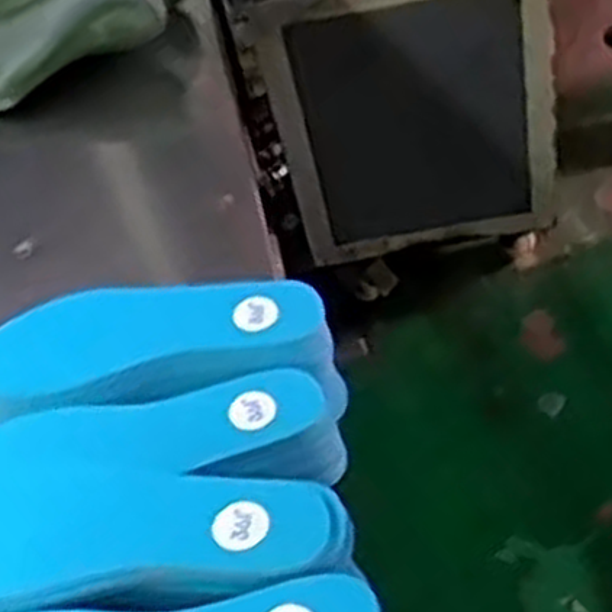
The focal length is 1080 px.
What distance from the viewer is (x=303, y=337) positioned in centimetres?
64.8

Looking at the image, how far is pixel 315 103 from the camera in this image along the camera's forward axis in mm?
1441

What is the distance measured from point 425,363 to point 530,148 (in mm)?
335

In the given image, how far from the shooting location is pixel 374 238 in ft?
5.22

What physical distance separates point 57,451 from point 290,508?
0.464 ft

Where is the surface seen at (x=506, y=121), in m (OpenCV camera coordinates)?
(0.266, -0.240, 1.446)

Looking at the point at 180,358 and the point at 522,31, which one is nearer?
the point at 180,358

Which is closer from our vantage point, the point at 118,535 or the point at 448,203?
the point at 118,535

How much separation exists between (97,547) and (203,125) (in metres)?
0.57

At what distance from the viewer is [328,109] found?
144.7cm

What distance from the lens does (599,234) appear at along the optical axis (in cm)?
167.8

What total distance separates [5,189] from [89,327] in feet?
0.88

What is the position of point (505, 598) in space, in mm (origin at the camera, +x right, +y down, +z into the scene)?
(248, 363, 1300)

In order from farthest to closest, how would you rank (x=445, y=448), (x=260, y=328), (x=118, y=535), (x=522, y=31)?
(x=445, y=448), (x=522, y=31), (x=260, y=328), (x=118, y=535)

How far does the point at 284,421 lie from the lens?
2.034ft

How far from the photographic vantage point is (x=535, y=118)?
143.7cm

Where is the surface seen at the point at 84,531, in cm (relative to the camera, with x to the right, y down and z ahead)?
(-10.6, 10.9, 52.6)

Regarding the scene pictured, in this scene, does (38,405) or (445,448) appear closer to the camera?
(38,405)

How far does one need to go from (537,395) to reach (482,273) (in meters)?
0.23

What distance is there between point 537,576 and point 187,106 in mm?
716

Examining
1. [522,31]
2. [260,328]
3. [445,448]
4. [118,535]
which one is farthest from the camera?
[445,448]

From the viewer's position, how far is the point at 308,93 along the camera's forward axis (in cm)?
143.1

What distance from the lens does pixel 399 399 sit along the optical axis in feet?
4.98
